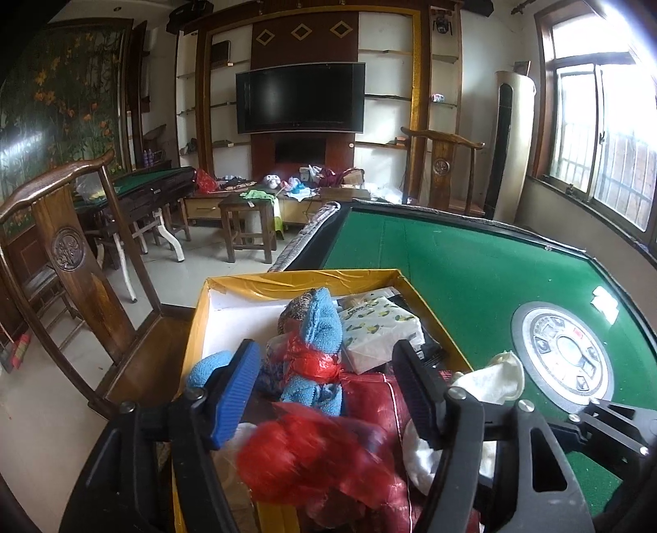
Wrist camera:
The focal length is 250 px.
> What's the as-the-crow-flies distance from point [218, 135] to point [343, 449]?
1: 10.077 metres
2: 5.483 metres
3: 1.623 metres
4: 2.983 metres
4
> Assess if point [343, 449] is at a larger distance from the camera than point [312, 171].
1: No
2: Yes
1
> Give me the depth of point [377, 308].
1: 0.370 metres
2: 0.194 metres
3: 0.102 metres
2
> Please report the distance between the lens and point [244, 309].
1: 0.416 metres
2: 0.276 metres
2
